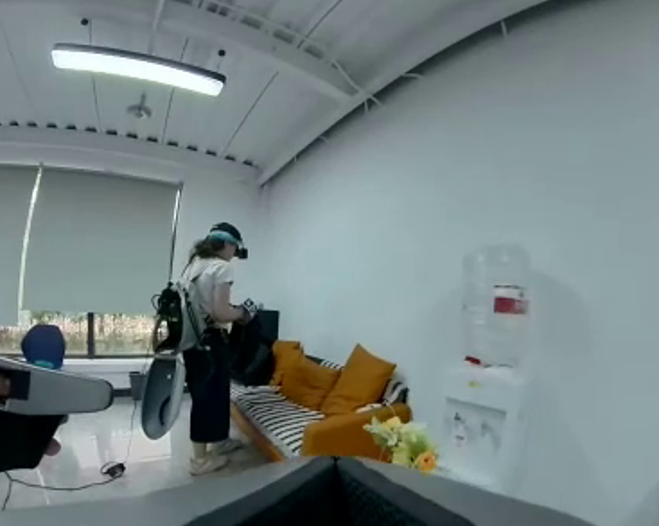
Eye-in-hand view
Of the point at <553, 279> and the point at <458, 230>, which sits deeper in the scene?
The point at <458, 230>.
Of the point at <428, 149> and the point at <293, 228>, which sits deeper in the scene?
The point at <293, 228>.
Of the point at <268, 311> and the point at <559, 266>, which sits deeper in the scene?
The point at <268, 311>.
